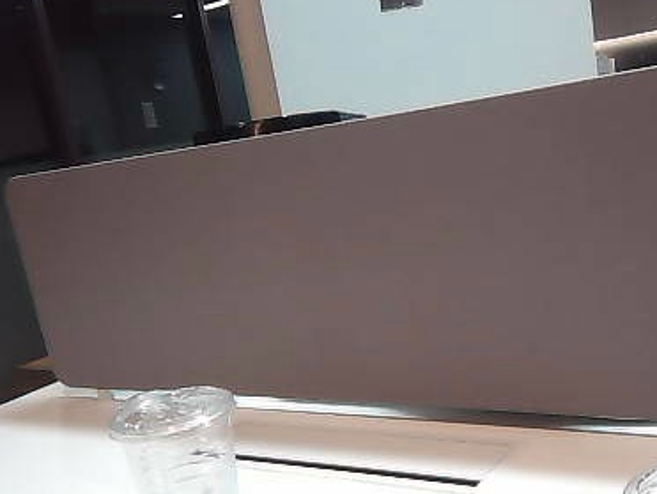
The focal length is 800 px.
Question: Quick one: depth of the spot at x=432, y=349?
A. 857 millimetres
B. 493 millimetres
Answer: A.

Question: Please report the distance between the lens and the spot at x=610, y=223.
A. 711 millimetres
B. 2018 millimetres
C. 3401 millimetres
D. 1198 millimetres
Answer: A.

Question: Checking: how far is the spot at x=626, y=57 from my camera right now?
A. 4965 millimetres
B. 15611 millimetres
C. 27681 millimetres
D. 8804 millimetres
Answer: A.

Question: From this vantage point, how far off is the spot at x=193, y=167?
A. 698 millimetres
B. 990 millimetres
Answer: B.

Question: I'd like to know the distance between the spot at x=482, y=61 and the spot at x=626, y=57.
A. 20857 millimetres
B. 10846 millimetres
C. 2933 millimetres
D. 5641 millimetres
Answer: C.

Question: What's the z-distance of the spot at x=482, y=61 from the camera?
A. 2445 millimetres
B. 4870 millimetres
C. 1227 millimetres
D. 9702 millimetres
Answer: A.

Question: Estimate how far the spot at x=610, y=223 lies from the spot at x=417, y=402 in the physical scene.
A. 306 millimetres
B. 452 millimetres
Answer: A.

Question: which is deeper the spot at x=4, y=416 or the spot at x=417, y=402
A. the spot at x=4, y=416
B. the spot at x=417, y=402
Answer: A.

